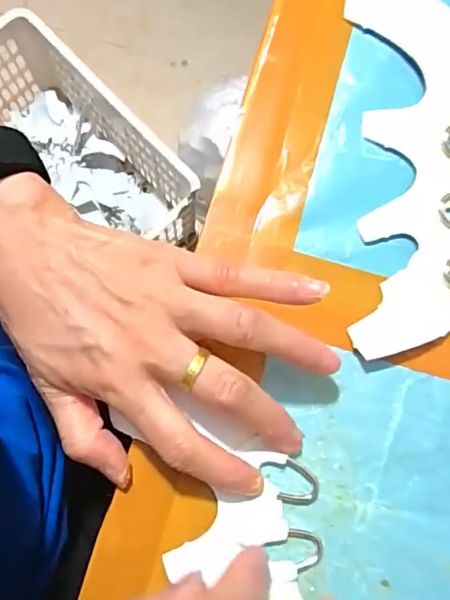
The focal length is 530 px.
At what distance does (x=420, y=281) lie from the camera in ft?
0.896

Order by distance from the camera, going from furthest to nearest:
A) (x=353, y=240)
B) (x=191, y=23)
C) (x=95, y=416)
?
(x=191, y=23) > (x=353, y=240) > (x=95, y=416)

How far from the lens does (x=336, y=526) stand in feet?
0.818

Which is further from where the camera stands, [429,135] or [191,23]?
[191,23]

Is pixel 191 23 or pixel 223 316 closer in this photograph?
pixel 223 316

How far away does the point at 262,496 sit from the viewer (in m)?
0.250

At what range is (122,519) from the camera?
0.245 metres

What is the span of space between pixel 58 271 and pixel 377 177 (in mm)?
171

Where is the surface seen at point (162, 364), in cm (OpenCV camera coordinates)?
(-2.7, 2.8, 22.4)

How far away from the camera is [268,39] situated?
0.977ft

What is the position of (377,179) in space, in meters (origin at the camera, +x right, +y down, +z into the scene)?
(0.079, -0.063, 0.283)

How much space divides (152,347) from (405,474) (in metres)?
0.136

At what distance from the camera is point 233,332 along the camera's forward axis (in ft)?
0.723

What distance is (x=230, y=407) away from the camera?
223 millimetres

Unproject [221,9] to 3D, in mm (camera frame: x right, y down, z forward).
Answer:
(-10, -588, 1082)

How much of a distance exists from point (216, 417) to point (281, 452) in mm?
38

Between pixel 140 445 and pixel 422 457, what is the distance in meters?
0.136

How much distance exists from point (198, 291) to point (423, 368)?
0.121m

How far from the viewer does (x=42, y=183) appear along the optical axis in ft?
0.804

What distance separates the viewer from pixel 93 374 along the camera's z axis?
0.746 feet

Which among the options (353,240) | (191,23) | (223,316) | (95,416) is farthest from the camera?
(191,23)

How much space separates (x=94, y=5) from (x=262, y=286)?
1.174m

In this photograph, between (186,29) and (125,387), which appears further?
(186,29)
